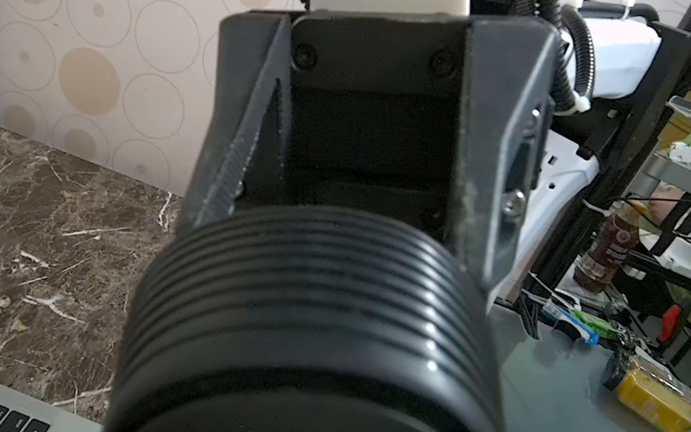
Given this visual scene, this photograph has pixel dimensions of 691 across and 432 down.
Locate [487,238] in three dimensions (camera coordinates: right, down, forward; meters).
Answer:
(0.024, 0.003, 0.087)

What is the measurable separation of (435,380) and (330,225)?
0.074ft

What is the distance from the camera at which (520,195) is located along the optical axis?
0.140 metres

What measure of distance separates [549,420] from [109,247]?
604 millimetres

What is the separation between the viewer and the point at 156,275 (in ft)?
0.227

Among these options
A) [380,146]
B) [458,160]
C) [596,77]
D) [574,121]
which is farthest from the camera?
[574,121]

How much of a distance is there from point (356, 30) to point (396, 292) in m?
0.092

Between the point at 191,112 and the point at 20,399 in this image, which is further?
the point at 191,112

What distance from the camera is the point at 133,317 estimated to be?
2.69 inches

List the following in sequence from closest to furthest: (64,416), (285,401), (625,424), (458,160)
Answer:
(285,401)
(458,160)
(64,416)
(625,424)

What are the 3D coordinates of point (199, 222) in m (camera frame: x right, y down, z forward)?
(-0.027, 0.001, 0.087)

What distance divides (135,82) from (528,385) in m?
0.726

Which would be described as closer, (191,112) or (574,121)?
(574,121)

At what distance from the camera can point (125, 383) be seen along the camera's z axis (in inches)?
2.39

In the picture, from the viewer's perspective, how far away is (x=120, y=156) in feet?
2.662

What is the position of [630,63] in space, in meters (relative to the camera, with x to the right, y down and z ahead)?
(0.227, -0.117, 0.407)

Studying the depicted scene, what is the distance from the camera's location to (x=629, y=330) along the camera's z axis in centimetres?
98.7

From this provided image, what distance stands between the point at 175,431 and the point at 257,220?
2.7cm

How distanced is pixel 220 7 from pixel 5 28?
0.363 m

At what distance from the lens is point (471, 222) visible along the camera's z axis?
8.8 cm

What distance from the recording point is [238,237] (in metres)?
0.066

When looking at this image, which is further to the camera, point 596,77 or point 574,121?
point 574,121

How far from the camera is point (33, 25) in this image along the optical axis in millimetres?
719
